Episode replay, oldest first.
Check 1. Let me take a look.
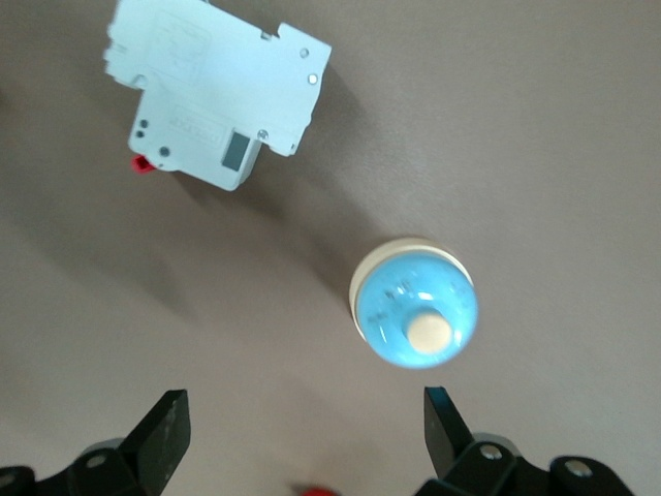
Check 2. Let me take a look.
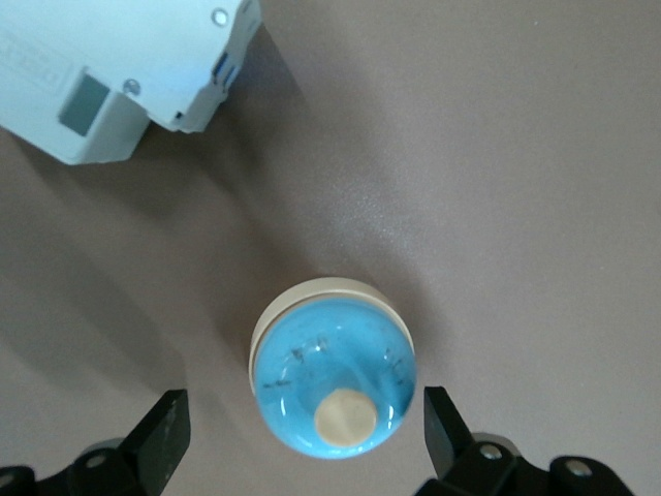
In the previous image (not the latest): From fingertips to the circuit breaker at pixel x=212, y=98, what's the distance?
12 cm.
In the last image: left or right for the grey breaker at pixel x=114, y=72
Left.
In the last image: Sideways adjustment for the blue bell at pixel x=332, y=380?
Right by 1 cm.
